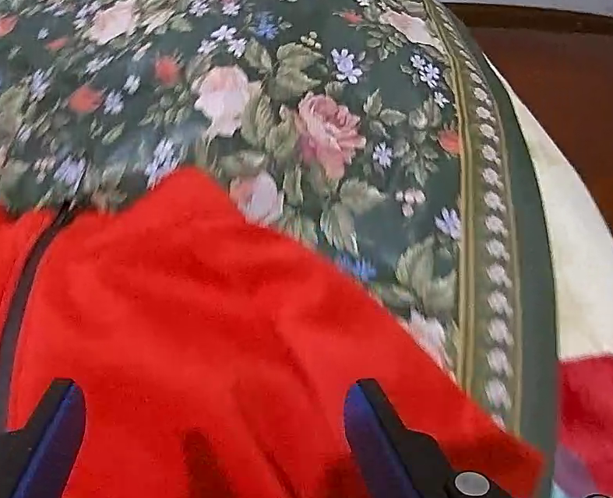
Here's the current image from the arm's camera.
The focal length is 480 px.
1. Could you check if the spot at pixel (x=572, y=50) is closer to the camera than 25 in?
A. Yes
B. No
B
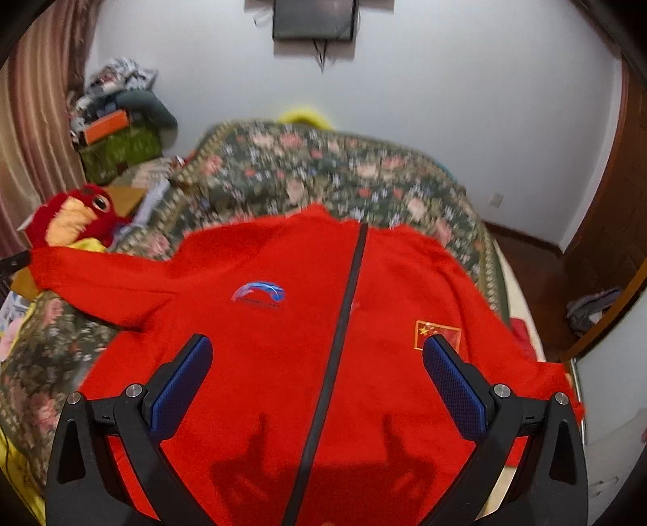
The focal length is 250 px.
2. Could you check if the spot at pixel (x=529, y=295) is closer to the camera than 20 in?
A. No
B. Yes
A
